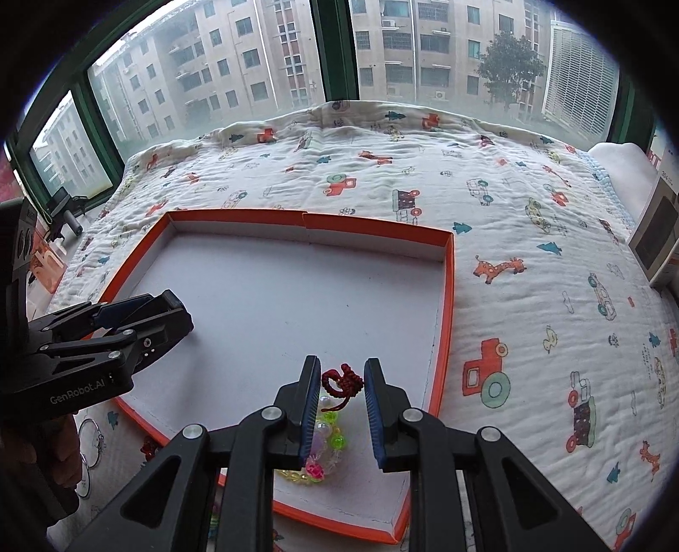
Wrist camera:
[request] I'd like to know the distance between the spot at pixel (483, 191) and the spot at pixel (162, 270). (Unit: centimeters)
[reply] 36.1
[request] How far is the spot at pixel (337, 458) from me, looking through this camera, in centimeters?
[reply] 11.9
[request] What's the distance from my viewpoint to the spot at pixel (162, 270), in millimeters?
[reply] 230
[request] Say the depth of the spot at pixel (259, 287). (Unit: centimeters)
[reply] 19.8
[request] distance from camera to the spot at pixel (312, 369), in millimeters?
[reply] 108
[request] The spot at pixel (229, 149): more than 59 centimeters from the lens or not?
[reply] No.
